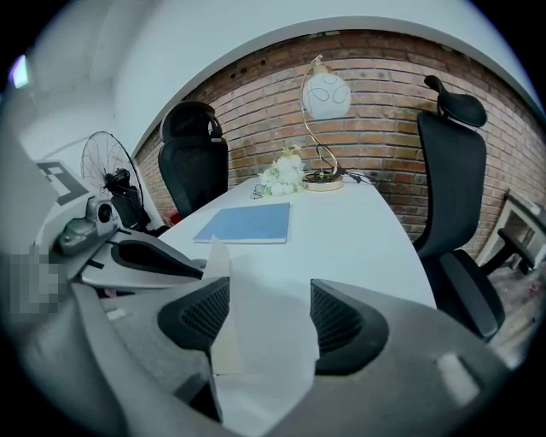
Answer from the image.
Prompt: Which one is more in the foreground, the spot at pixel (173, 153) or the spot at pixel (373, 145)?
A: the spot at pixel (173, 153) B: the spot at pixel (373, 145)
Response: A

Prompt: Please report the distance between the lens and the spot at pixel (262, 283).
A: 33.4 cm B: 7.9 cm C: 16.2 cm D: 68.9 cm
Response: C

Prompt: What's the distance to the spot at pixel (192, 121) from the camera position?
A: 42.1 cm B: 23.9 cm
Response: A

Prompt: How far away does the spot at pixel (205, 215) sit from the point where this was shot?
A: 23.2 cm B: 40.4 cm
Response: B

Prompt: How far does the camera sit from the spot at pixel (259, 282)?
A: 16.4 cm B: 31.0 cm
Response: A

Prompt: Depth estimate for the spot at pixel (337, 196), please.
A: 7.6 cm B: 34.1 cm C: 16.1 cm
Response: B

